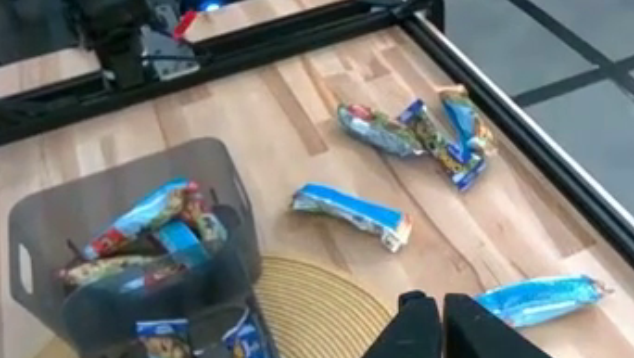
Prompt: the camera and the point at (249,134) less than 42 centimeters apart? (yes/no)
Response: No.

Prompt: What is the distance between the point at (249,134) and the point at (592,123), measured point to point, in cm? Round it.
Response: 154 centimeters.

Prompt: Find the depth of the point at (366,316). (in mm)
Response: 519 millimeters.

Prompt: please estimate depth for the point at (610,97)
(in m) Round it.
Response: 1.98 meters.

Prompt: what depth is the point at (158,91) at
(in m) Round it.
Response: 0.80 meters.

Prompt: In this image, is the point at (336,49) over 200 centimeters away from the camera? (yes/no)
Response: No.

